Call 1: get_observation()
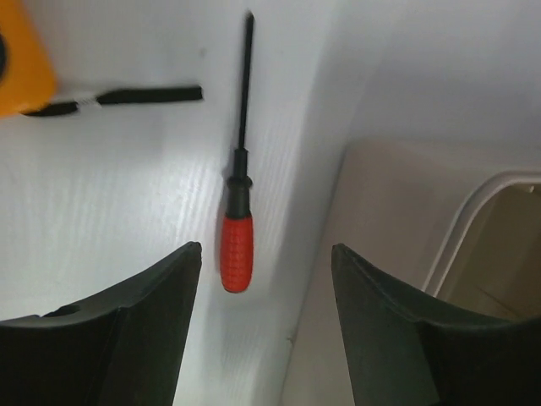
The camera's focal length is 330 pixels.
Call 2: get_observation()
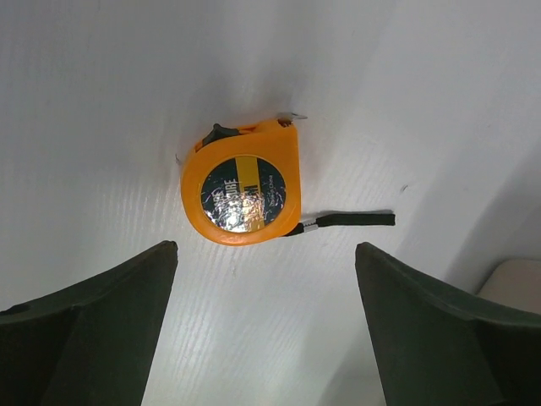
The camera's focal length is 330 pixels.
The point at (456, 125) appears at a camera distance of 18 cm.
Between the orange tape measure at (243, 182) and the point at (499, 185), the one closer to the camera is the orange tape measure at (243, 182).
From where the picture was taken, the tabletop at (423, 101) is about 17 cm away.
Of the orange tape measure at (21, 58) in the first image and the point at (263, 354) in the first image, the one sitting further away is the point at (263, 354) in the first image.
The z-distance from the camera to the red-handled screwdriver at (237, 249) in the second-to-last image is 21 cm.
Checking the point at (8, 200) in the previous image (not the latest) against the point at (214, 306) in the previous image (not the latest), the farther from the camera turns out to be the point at (214, 306) in the previous image (not the latest).
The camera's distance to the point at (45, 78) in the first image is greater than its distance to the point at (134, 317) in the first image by 6 cm.
